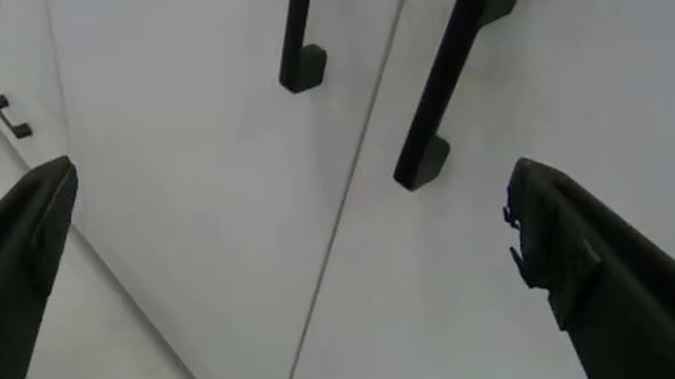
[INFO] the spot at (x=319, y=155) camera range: 314 mm
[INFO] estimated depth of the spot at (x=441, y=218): 265 mm
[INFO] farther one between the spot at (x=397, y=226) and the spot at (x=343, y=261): the spot at (x=343, y=261)
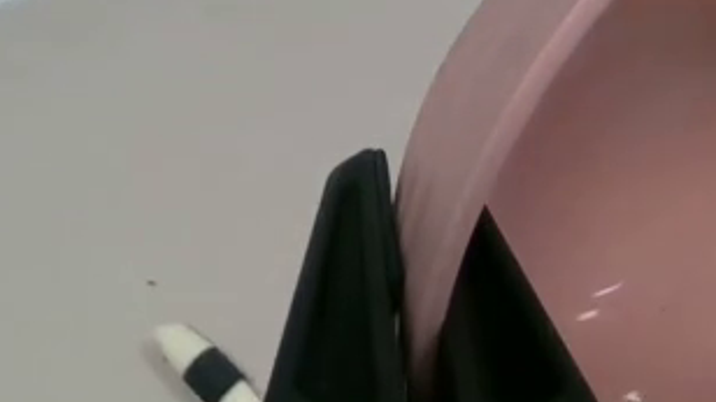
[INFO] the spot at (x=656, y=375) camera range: 162 mm
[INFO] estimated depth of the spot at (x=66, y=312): 421 mm
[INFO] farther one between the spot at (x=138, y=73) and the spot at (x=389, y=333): the spot at (x=138, y=73)
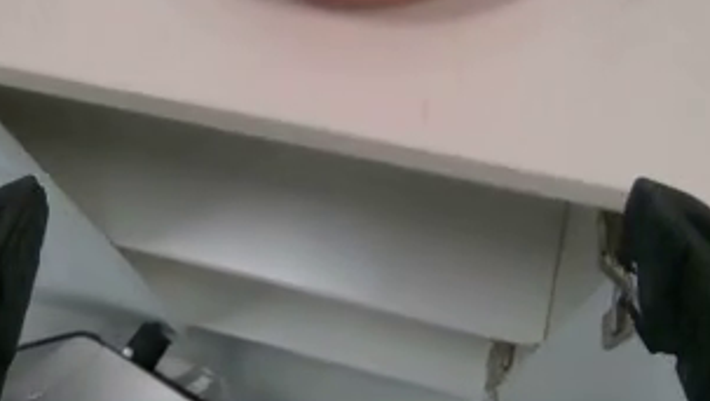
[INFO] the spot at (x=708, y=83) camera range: 261 mm
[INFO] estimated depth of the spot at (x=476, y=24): 275 mm
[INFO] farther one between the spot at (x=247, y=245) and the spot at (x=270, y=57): the spot at (x=247, y=245)
